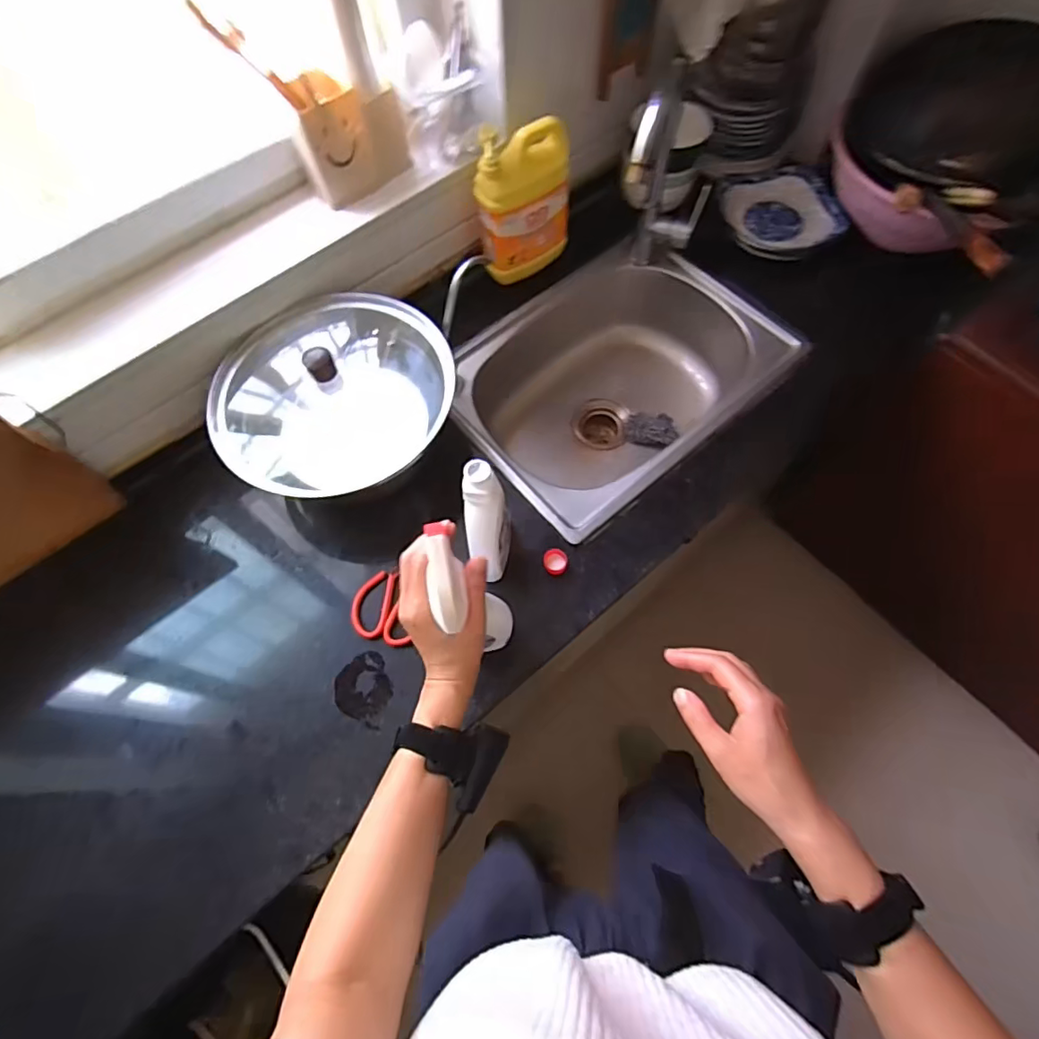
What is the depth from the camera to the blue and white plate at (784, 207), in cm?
95.9
